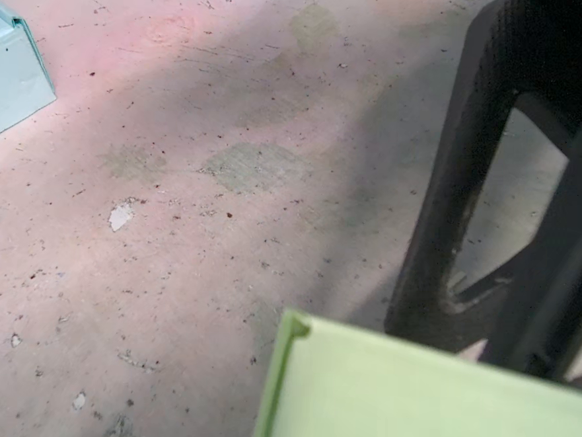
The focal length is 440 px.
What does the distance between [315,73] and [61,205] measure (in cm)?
15.0

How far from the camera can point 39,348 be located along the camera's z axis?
15.7cm

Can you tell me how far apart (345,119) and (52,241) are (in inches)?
5.85

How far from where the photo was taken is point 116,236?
0.186 metres

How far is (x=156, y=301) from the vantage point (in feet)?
0.552

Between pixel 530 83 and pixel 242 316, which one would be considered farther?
pixel 242 316

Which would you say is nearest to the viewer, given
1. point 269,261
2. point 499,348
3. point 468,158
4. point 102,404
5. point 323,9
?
point 499,348

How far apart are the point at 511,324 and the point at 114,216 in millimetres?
166

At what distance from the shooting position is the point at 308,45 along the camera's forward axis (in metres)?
0.269

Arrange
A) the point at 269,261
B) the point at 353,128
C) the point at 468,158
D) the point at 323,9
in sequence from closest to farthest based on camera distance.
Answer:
the point at 468,158
the point at 269,261
the point at 353,128
the point at 323,9

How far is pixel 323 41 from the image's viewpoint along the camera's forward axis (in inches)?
10.69

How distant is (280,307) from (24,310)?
0.325ft

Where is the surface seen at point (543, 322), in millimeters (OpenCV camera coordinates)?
(37, 14, 69)

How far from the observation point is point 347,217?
0.634ft

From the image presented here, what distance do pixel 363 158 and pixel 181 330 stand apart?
112 millimetres

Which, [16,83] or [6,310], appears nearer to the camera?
[6,310]

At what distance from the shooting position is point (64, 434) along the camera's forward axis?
0.459 feet

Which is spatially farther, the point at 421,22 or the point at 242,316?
the point at 421,22

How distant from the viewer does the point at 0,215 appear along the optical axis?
0.629 ft

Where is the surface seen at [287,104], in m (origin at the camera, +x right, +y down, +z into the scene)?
(-0.003, -0.056, 0.237)

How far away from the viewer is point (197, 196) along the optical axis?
0.655 ft

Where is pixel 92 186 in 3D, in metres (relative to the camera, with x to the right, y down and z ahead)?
(-0.094, -0.014, 0.202)

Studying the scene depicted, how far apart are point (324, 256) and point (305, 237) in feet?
0.039
